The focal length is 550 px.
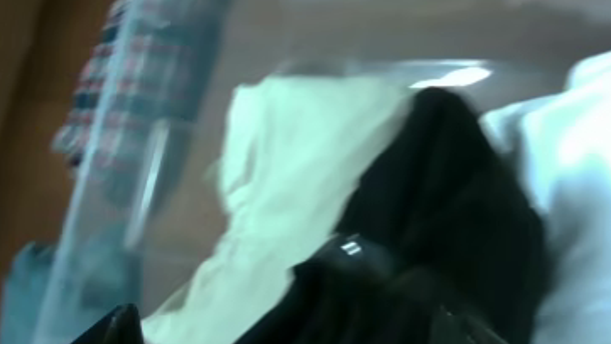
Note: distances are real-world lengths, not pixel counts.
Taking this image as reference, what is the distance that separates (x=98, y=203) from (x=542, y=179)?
25.5cm

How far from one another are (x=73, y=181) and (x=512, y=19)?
1.620 feet

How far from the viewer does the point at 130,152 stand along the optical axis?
353 mm

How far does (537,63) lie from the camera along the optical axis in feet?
1.022

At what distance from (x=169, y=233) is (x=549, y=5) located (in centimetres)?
27.5

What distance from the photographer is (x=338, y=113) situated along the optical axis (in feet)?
0.990

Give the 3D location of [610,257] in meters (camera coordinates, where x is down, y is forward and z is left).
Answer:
(0.035, 0.230, -0.127)

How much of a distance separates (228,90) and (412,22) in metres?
0.150

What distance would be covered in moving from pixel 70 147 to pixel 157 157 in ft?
0.680

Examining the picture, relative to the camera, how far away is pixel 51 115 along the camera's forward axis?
670 mm

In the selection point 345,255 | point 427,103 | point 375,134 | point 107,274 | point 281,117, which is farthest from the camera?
point 107,274

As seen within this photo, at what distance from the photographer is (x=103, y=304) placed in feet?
1.172

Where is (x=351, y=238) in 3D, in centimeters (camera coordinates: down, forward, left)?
(2.3, 19.6, -1.6)

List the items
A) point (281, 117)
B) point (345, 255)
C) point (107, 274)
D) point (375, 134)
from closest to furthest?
point (345, 255) < point (375, 134) < point (281, 117) < point (107, 274)

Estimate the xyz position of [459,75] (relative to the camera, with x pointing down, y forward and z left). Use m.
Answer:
(-0.061, 0.339, -0.097)

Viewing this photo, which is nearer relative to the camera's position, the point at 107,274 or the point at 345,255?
the point at 345,255

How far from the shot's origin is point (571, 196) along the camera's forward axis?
24.9 centimetres

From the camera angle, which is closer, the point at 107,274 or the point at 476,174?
the point at 476,174

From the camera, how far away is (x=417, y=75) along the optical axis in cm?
35.7

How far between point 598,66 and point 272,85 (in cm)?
17.5

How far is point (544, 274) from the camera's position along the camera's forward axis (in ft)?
0.797

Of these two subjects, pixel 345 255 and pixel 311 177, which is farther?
pixel 311 177

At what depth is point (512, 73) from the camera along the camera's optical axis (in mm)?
320
